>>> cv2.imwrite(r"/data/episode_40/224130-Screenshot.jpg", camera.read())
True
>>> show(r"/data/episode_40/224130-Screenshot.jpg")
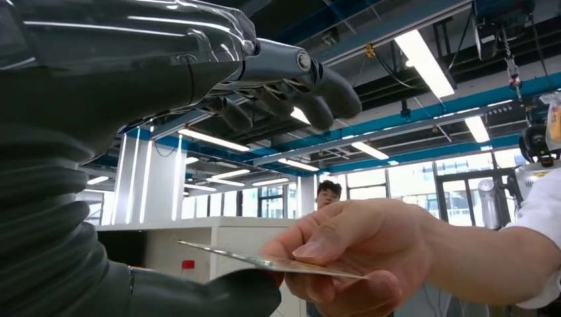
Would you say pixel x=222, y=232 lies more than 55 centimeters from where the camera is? no
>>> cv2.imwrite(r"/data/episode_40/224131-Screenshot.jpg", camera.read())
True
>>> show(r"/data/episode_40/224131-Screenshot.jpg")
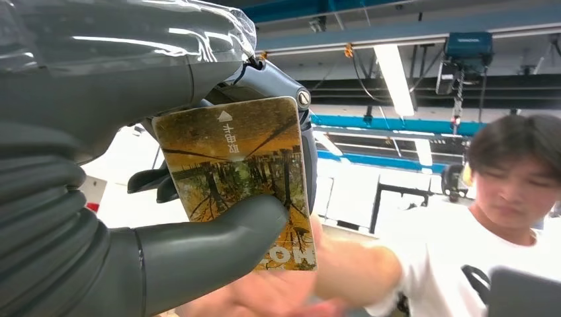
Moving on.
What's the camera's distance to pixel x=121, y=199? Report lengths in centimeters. 45.9 centimeters, roughly.
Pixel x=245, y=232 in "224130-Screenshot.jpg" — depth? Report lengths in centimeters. The depth is 45.1 centimeters.
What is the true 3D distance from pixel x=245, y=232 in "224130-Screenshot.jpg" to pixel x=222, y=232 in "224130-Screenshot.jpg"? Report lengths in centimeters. Somewhere around 4.3 centimeters.
